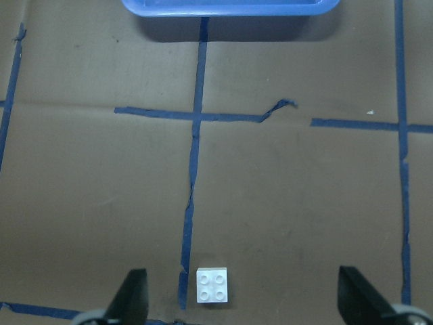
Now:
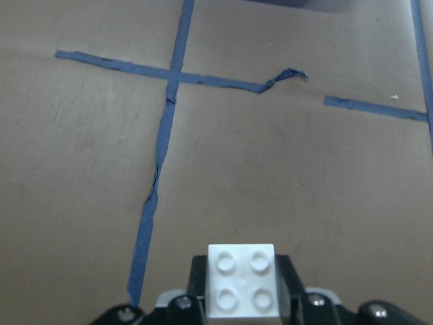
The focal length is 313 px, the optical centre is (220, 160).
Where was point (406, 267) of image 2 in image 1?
[368, 245]
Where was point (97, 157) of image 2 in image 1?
[152, 182]
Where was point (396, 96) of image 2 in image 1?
[372, 112]
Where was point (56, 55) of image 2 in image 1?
[115, 111]
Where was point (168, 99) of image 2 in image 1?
[193, 136]
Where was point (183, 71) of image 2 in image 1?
[203, 112]
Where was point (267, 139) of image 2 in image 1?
[266, 159]
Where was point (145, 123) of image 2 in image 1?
[180, 155]
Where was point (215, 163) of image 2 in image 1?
[229, 180]
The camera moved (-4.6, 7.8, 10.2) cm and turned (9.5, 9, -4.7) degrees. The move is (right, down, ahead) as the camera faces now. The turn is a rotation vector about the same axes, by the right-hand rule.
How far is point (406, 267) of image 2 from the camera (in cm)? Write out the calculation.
In image 1: (368, 245)
Lens distortion: small
With the camera's turn undone = (368, 245) rotated by (-9.5, -9, 4.7) degrees = (309, 307)
Disparity in x = 309 - 406 = -97 px
Pixels from centre = 309 - 220 = 89 px
Depth = (focal length * move right - pixels from centre * move ahead) / disparity = (313 * (-4.6) - 89 * 10.2) / (-97) = (-1439.8 - 907.8) / (-97) = -2347.6 / (-97) = 24.2 cm
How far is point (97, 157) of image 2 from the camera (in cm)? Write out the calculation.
In image 1: (152, 182)
Lens distortion: small
With the camera's turn undone = (152, 182) rotated by (-9.5, -9, 4.7) degrees = (92, 229)
Disparity in y = 229 - 157 = 72 px
Pixels from centre = 229 - 160 = 69 px
Depth = (focal length * move down - pixels from centre * move ahead) / disparity = (313 * 7.8 - 69 * 10.2) / 72 = (2441.4 - 703.8) / 72 = 1737.6 / 72 = 24.1 cm
